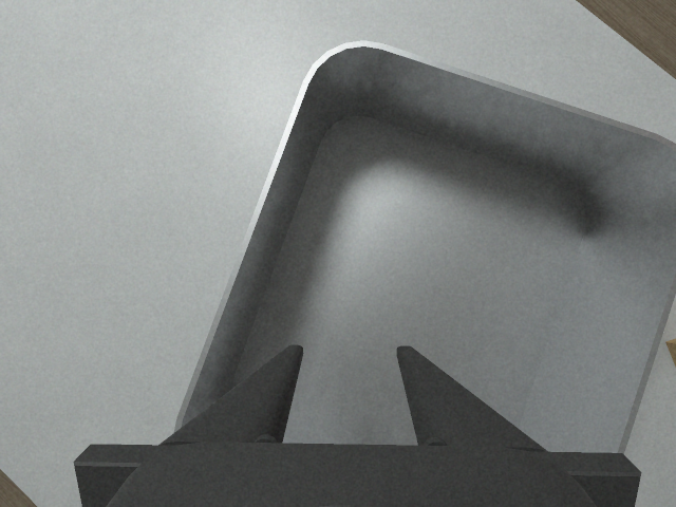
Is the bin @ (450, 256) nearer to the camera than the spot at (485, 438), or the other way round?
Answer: the spot at (485, 438)
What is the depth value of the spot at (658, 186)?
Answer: 19.3 centimetres
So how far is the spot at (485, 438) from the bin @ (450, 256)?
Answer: 18.8 centimetres
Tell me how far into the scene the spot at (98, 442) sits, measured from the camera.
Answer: 25.9 centimetres
